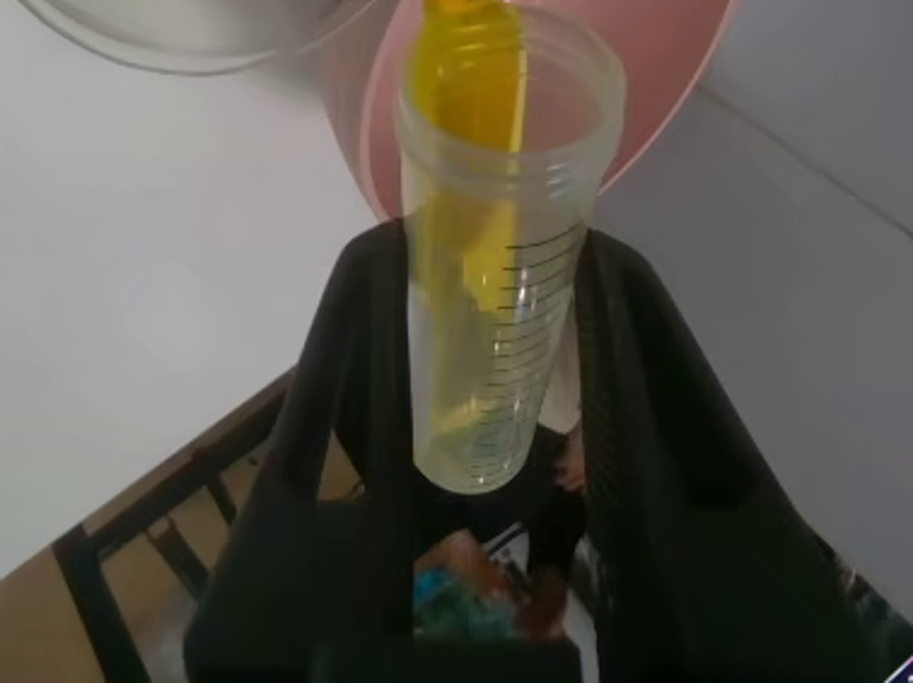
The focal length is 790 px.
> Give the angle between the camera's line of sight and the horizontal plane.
26°.
